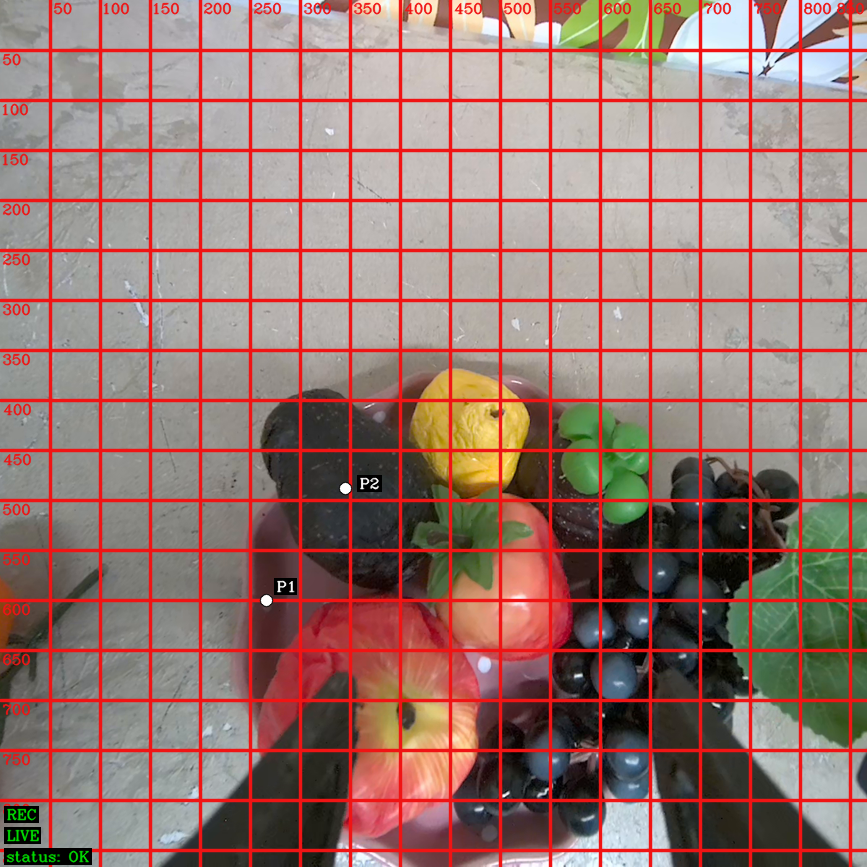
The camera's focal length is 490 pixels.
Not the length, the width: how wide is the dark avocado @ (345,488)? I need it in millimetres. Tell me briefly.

Something like 66 mm.

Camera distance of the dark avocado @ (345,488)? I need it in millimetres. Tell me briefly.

Depth: 174 mm.

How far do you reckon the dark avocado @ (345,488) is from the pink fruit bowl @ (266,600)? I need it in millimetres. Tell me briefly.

Somewhere around 64 mm.

